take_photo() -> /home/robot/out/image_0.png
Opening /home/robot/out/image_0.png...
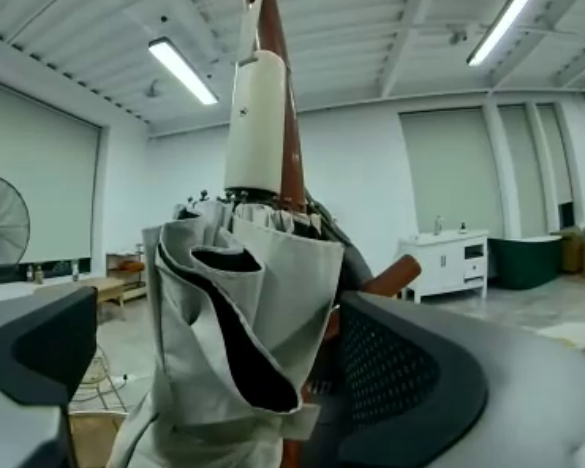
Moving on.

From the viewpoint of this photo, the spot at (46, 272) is 6.1 feet away.
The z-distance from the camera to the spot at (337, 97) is 9.9 feet.
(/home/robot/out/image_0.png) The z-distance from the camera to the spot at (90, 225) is 8.1 feet.
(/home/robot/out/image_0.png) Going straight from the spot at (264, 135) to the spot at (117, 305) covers 10.3 feet.
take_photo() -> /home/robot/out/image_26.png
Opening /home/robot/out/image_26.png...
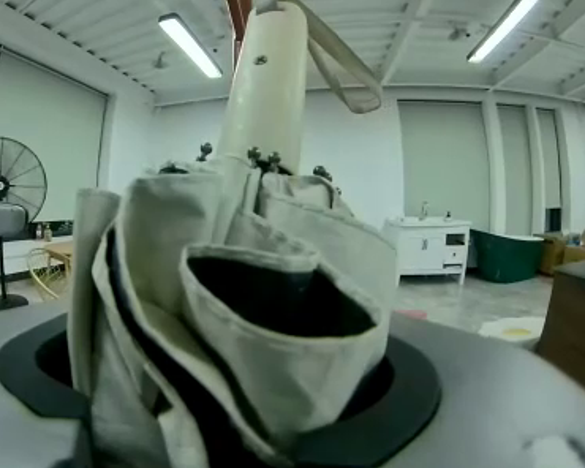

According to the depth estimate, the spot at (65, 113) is 5.8 feet from the camera.
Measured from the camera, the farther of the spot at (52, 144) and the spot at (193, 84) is the spot at (193, 84).
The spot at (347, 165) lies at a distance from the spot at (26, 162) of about 11.9 feet.
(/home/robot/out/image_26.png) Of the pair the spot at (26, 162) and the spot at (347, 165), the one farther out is the spot at (347, 165).
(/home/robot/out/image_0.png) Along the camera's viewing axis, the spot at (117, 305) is 7.7 feet out.
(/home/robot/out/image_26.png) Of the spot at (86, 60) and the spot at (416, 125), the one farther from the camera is the spot at (416, 125).
